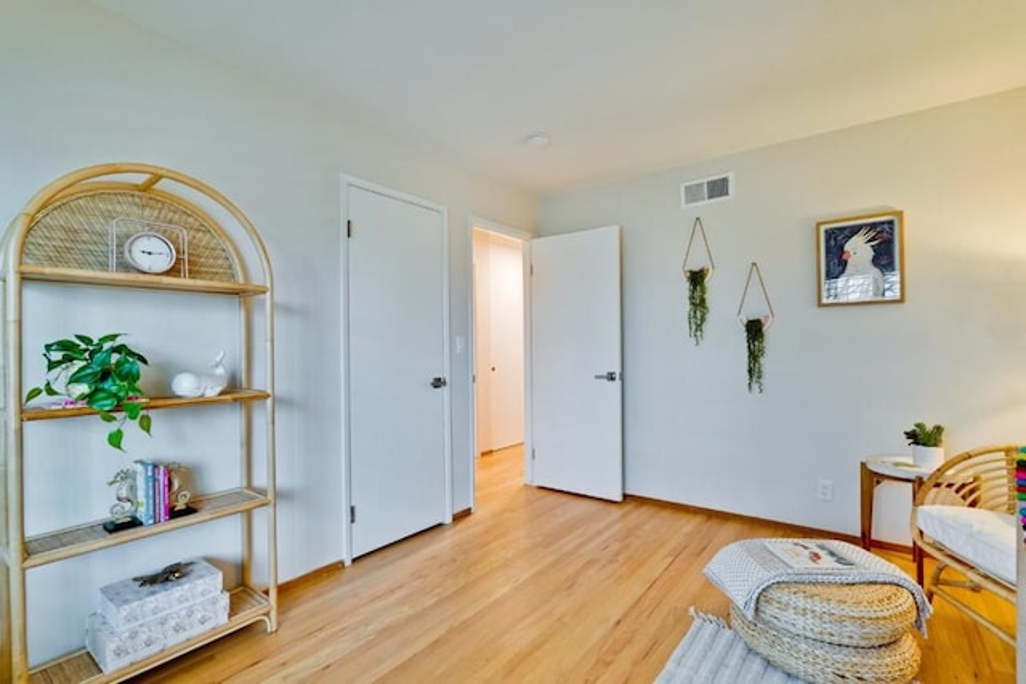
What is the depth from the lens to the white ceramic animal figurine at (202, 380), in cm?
185.1
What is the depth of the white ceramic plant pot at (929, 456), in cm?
235.7
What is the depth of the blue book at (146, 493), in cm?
169.5
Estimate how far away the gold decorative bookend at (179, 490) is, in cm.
179.9
